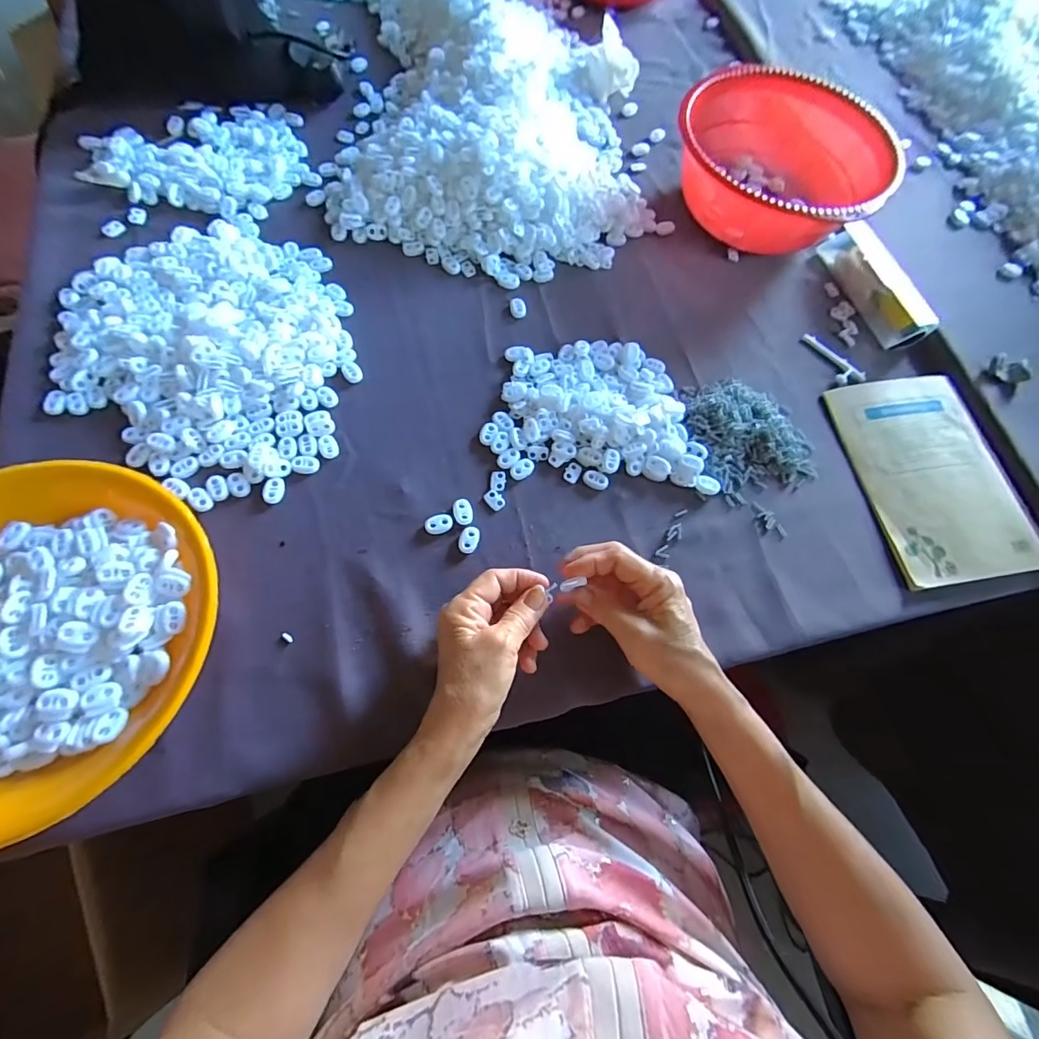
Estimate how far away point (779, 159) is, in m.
0.509
